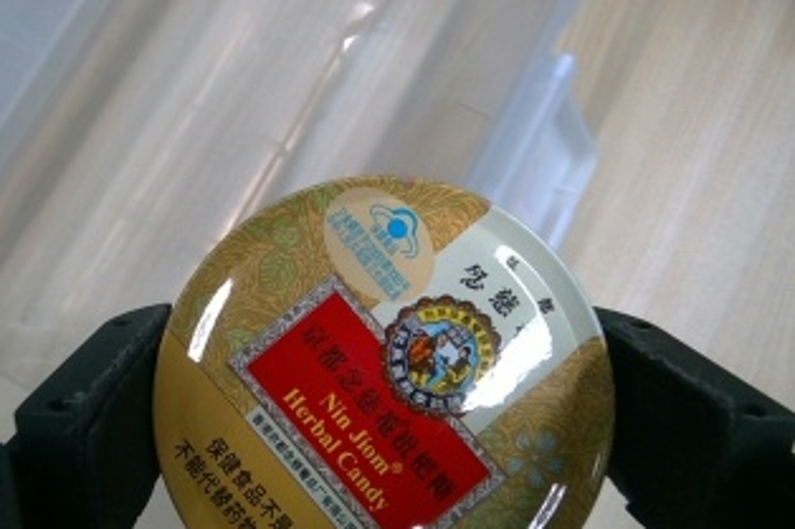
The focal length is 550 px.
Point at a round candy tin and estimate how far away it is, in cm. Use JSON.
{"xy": [386, 411], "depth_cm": 7.5}
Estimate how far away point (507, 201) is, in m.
0.25
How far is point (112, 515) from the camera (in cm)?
7.1
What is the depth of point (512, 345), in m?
0.08
